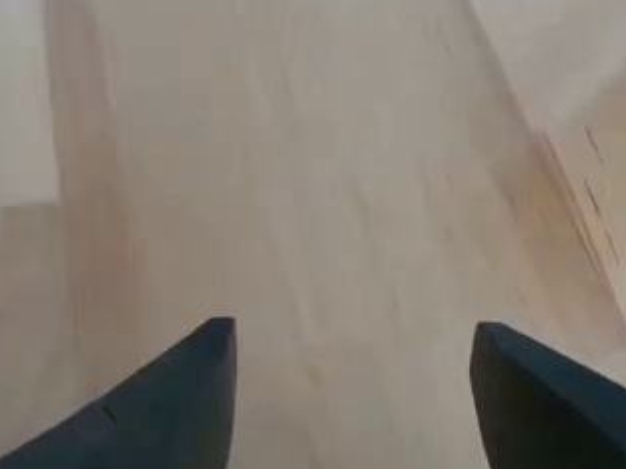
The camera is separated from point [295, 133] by 18.1 centimetres.
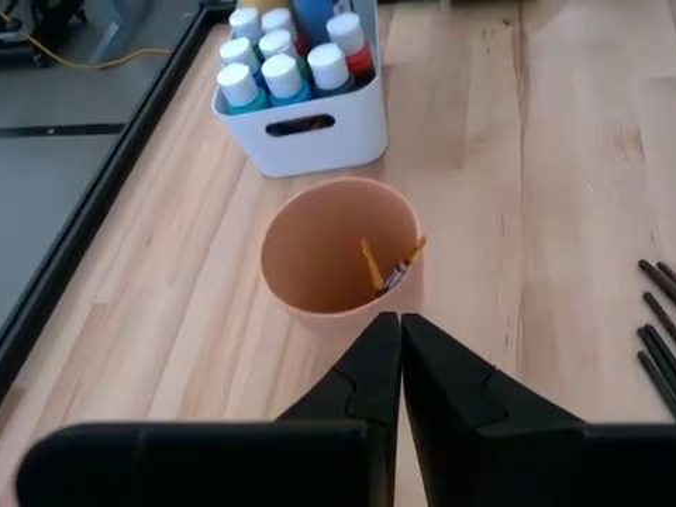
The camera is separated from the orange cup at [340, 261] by 24.9 centimetres.
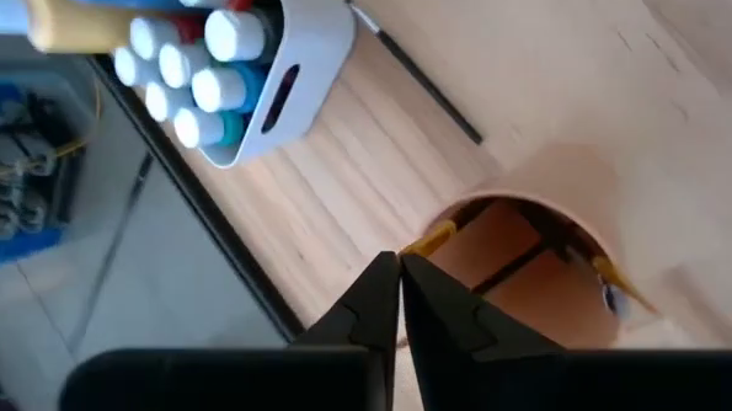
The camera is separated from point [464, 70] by 25.6 centimetres.
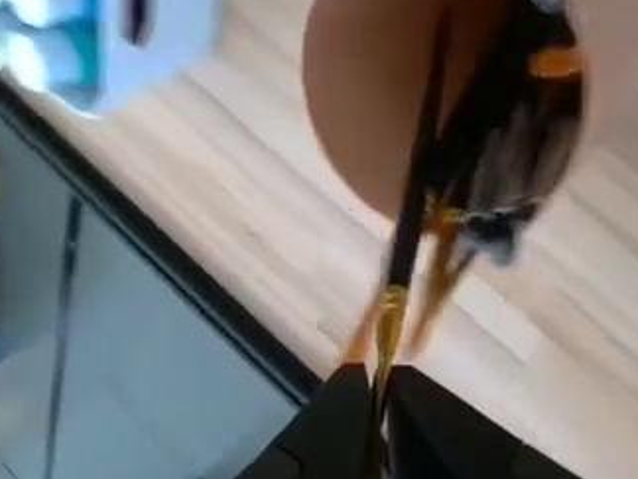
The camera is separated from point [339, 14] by 16.0 centimetres.
